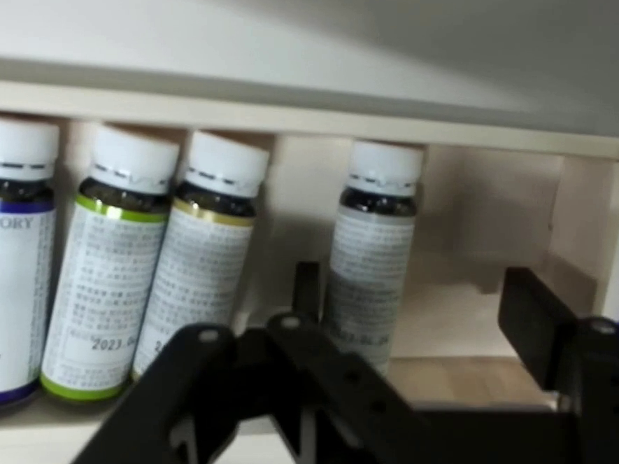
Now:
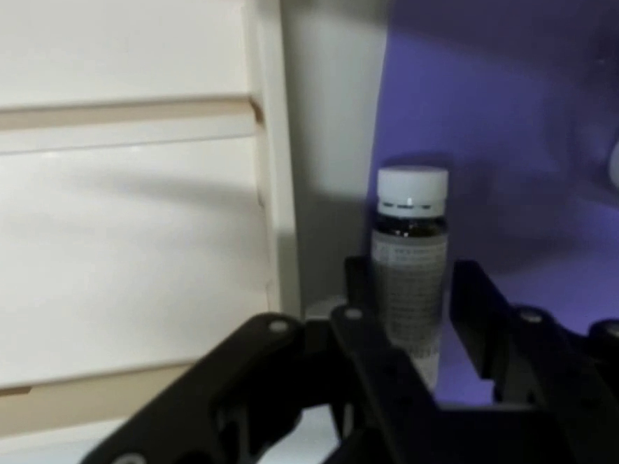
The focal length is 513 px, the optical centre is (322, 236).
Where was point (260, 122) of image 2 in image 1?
hidden
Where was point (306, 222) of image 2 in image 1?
hidden
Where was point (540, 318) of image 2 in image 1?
on the gripper
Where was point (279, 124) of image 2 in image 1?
hidden
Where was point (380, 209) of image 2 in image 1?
moved
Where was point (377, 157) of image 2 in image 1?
hidden
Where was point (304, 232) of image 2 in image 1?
hidden
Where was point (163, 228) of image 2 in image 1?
hidden
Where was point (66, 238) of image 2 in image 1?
hidden
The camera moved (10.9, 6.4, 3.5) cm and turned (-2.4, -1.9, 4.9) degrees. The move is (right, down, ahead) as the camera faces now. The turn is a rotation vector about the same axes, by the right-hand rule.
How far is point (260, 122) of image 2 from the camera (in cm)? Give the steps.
In image 1: hidden, so can't triangulate
Depth by eye ≈ 15.7 cm
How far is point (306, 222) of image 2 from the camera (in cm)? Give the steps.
In image 1: hidden, so can't triangulate
Depth by eye ≈ 17.7 cm
